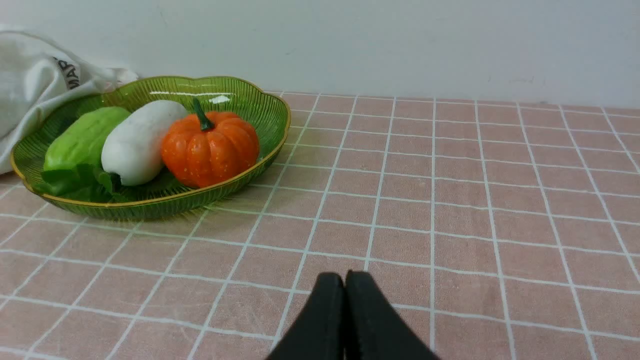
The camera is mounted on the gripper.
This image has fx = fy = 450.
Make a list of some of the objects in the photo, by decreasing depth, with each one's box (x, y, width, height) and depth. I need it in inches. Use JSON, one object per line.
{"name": "green glass bowl", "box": [11, 76, 280, 144], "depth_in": 18.9}
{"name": "white cloth", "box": [0, 24, 138, 150], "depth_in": 18.0}
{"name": "green vegetable", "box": [43, 106, 87, 66], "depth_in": 16.0}
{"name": "white vegetable", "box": [102, 100, 86, 86], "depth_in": 15.5}
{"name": "green leaf", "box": [34, 164, 79, 38], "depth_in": 15.3}
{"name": "orange pumpkin", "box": [162, 98, 98, 90], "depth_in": 15.0}

